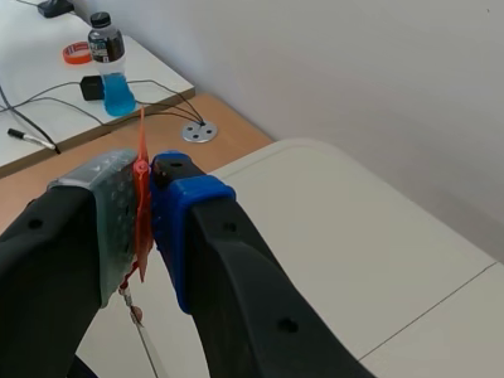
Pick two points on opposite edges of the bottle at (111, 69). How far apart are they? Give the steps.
True span ≈ 22.9 cm
Endpoints: (99, 13), (122, 115)
Apparent span = √((122 - 99)² + (115 - 13)²) = 105 px
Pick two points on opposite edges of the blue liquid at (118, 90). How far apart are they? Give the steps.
True span ≈ 9.6 cm
Endpoints: (118, 73), (120, 116)
Apparent span = √((120 - 118)² + (116 - 73)²) = 43 px
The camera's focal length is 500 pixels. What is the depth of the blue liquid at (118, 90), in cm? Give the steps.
Distance from the camera = focal length × true span / apparent span = 500 × 9.6 / 43 = 111.6 cm
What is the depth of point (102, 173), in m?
0.11
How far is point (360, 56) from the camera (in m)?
0.69
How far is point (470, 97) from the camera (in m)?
0.57
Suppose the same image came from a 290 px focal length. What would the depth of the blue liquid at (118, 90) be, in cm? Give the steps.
Distance from the camera = focal length × true span / apparent span = 290 × 9.6 / 43 = 64.7 cm
